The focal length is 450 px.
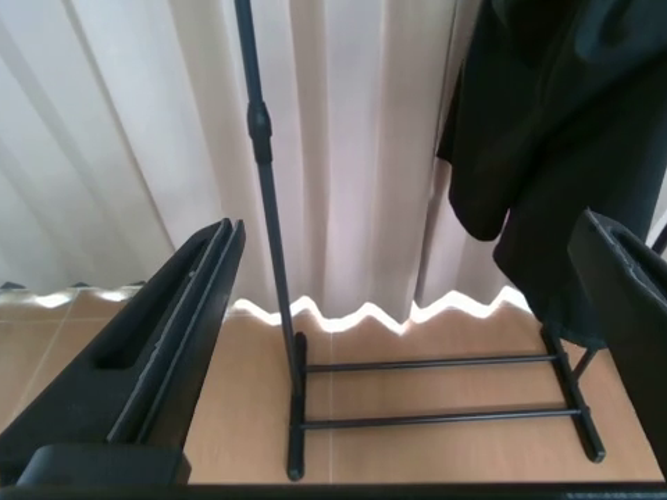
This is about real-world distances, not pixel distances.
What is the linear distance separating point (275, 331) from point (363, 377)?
31.2cm

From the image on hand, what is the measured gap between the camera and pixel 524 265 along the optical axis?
2.145 feet

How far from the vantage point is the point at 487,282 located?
1341mm

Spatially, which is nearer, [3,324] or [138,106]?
[138,106]

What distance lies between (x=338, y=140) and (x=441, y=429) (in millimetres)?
780

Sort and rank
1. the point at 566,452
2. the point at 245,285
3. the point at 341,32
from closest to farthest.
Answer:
the point at 341,32 → the point at 566,452 → the point at 245,285

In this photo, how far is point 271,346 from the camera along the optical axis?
1.380 metres

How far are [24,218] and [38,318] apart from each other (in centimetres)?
40.9

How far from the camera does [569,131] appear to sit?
0.531m

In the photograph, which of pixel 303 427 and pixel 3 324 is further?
pixel 3 324

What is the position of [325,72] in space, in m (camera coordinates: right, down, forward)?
(-0.013, -0.347, 0.889)

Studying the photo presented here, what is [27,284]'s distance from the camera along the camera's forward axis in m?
1.463

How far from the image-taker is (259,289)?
1.384 meters

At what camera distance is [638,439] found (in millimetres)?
1108

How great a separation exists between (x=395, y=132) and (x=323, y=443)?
2.588ft

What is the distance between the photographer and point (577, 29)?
0.454 metres

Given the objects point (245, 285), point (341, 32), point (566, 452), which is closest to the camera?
point (341, 32)

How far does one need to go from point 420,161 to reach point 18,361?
4.209 feet

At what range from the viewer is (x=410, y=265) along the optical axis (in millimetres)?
1252

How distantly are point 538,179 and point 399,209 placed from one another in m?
0.533

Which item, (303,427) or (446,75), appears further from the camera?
(303,427)

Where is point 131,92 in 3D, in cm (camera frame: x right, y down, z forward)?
(-39.3, -31.0, 92.2)

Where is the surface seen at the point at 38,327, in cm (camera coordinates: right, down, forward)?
(-90.7, 23.9, 147.5)
